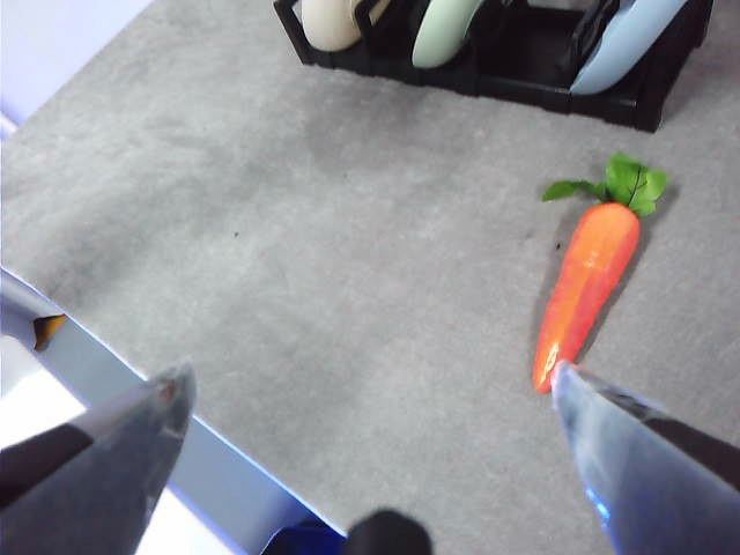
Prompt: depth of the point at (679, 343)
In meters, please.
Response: 0.34 m

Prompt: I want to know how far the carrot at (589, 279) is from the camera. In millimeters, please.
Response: 351 mm

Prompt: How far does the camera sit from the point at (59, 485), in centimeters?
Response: 8 cm

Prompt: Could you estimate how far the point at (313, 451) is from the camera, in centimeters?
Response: 38 cm

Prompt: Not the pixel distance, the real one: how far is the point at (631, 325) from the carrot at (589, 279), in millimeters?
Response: 45 mm

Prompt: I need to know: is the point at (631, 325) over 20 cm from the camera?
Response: Yes

